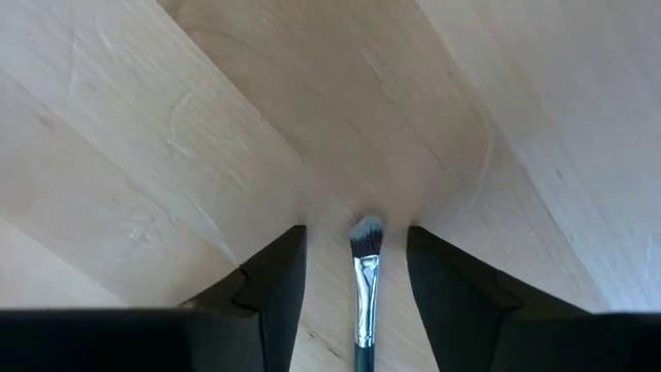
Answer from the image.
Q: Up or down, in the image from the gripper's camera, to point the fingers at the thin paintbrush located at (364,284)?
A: down
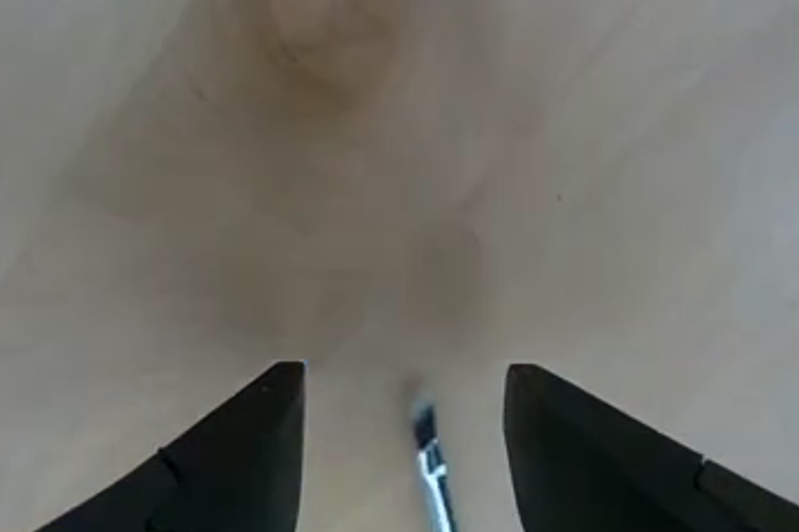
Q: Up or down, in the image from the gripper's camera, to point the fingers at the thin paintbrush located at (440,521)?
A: down
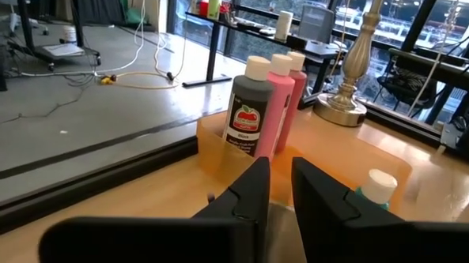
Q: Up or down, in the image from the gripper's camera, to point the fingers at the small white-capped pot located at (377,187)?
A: down
